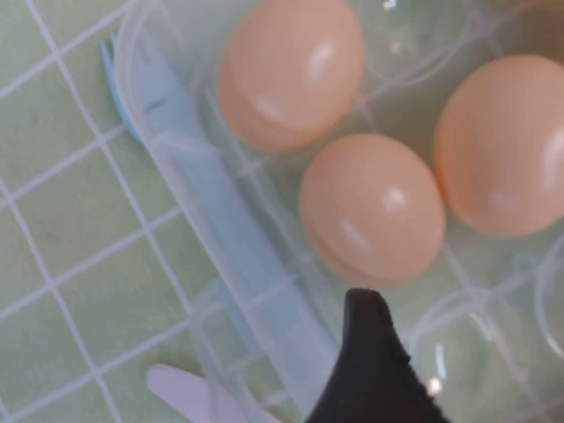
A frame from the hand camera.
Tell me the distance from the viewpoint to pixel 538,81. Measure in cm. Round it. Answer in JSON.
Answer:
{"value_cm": 14}
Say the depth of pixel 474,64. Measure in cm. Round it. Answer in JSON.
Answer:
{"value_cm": 19}
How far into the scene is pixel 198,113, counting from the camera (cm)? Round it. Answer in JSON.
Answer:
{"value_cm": 21}
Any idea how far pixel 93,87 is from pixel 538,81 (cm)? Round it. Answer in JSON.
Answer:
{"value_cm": 17}
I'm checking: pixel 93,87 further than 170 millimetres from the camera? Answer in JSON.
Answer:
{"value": true}
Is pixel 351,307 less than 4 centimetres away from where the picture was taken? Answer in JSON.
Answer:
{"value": false}
